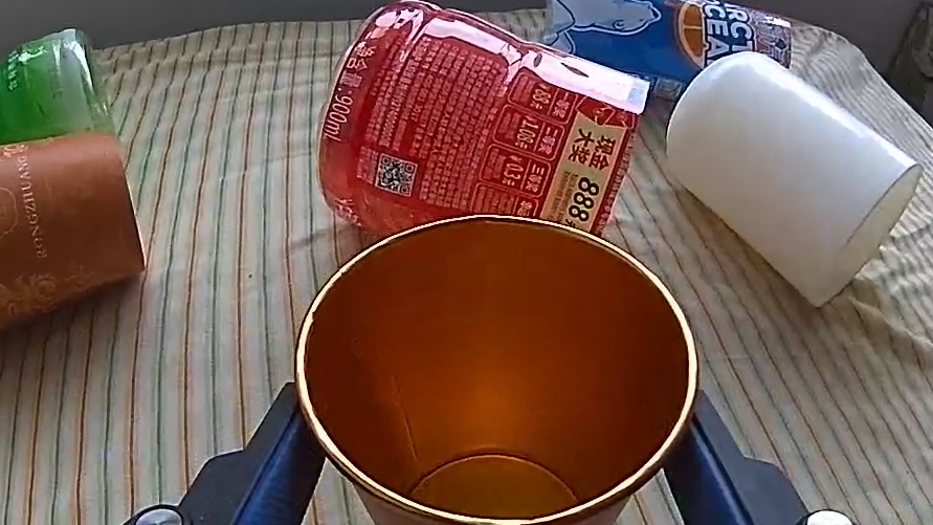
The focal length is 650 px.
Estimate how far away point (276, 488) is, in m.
0.089
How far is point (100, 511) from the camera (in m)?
0.150
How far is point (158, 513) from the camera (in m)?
0.074
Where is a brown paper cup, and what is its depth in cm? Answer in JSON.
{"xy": [12, 231], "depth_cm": 15.7}
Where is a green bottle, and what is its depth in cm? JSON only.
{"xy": [41, 93], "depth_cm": 19.4}
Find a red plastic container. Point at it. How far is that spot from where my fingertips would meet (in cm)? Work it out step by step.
Where the fingertips would meet: pixel (487, 404), depth ≈ 13.1 cm
Red plastic container: pixel (447, 117), depth ≈ 18.7 cm
Forward = object depth - fingertip depth = 18.7 - 13.1 = 5.6 cm
Right of the fingertips ≈ -1.2 cm
Down from the fingertips ≈ -6.9 cm
Straight-line distance = sqrt(forward^2 + right^2 + down^2) = sqrt(5.6^2 + (-1.2)^2 + (-6.9)^2) = 9.0 cm
